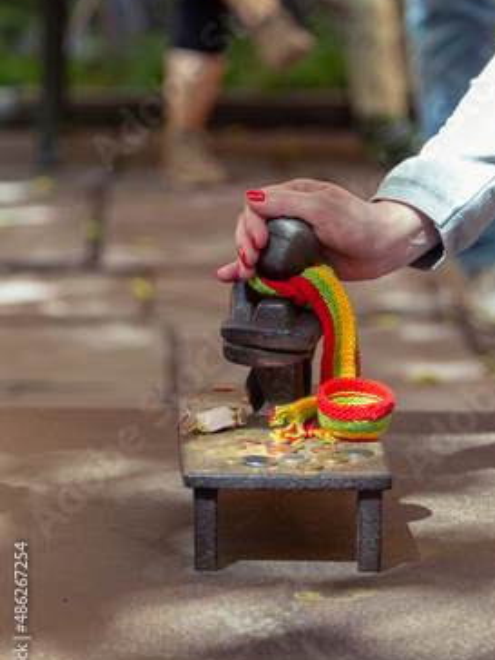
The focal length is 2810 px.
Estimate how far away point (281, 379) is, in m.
2.848
